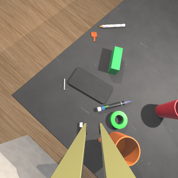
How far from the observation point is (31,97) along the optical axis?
1.303 feet

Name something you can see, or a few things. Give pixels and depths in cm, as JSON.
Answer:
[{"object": "mug", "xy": [126, 147], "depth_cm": 36.6}, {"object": "marker", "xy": [112, 105], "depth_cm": 39.5}, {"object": "phone", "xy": [90, 85], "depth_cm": 41.5}, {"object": "block", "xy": [115, 61], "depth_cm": 40.3}, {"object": "battery", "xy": [80, 125], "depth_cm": 37.6}]

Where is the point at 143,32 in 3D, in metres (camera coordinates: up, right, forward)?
(0.260, 0.252, 0.503)

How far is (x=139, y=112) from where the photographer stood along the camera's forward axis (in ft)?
1.353

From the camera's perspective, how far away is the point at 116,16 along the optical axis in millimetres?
512

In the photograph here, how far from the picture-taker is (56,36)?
1244mm

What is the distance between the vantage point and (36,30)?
4.072ft

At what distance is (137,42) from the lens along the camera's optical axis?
1.601 ft

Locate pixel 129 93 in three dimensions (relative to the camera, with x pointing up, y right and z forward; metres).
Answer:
(-0.016, 0.157, 0.428)

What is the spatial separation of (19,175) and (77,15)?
1.518 meters

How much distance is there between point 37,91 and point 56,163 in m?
0.817

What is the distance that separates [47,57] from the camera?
117.7 centimetres

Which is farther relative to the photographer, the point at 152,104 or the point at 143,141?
the point at 152,104

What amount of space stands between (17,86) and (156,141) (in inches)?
45.53

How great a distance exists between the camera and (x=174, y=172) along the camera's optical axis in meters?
0.371

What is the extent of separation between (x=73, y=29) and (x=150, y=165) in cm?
135.8
